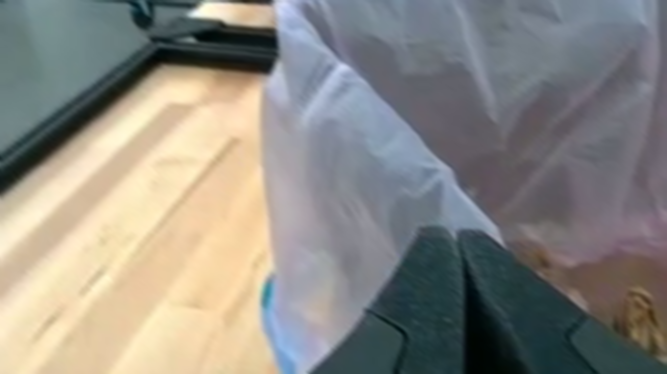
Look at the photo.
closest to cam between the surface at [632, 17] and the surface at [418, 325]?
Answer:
Should be the surface at [418, 325].
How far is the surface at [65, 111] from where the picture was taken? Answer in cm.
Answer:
I'd say 65.1 cm.
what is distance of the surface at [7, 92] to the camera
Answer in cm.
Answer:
It's 246.7 cm away.
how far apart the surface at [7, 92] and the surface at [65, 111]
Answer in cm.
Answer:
My estimate is 204.0 cm.
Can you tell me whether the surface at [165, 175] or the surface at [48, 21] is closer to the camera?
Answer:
the surface at [165, 175]
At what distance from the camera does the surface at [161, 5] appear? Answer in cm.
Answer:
Roughly 307.2 cm from the viewpoint.
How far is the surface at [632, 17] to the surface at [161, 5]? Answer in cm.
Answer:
305.3 cm or so.
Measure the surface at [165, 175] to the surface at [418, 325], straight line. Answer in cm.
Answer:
Somewhere around 53.2 cm.
